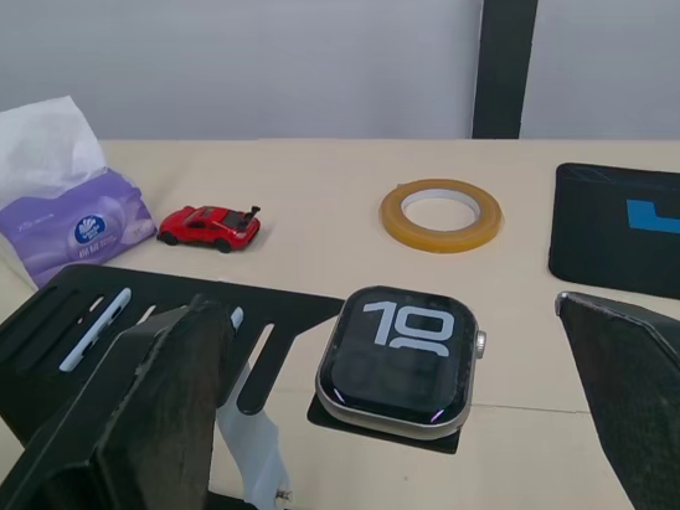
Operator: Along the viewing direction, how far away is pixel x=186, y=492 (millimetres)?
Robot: 73 millimetres.
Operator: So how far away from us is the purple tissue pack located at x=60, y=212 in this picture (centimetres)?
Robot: 41.9 centimetres.
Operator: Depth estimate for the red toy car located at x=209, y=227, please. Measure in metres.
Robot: 0.455 metres.
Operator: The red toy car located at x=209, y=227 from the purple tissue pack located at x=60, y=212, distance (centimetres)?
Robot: 12.5 centimetres.
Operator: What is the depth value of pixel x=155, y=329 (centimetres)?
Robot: 7.5 centimetres.
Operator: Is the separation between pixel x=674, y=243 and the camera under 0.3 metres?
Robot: No.
